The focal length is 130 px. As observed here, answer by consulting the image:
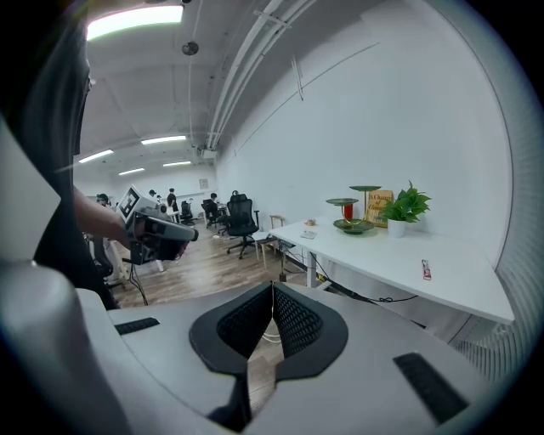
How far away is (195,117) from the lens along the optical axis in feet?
8.649

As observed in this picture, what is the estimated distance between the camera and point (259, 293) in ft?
0.302

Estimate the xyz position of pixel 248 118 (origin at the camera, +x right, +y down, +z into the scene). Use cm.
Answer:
(-47.5, -201.0, 216.4)

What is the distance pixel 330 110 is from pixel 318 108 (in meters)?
0.149

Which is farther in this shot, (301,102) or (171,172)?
(171,172)

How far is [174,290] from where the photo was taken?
4.186ft

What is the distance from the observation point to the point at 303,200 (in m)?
1.414

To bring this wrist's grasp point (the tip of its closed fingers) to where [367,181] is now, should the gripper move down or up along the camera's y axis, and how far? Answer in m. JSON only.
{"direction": "up", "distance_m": 0.326}

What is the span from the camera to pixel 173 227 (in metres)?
0.209

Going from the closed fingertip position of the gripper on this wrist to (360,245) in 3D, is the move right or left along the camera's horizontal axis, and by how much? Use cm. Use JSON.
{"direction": "right", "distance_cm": 42.7}

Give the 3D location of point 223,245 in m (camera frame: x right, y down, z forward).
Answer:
(-1.058, 0.581, 2.630)

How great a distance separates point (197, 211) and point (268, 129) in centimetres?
470.5

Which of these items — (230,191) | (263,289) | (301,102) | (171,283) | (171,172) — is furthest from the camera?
(171,172)

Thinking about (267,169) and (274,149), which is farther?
(267,169)

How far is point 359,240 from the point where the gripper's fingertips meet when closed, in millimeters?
668

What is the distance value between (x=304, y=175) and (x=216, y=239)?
264.8cm

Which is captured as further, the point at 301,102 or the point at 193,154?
the point at 193,154

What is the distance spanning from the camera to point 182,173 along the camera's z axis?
4.652 m

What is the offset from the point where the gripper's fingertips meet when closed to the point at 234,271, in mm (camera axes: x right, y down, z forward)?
(-529, 684, 1584)

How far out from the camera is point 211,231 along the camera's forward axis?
375.0 cm

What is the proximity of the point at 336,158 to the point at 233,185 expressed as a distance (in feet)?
10.504

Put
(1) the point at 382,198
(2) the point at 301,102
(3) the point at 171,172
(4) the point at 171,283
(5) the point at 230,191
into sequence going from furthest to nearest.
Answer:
(3) the point at 171,172
(5) the point at 230,191
(4) the point at 171,283
(2) the point at 301,102
(1) the point at 382,198

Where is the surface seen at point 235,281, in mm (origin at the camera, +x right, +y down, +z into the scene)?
(-453, 778, 1471)

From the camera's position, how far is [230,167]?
3.605m

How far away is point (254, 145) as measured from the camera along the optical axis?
2.159 metres

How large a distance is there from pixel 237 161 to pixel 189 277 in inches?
107.73

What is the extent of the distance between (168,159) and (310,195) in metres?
5.879
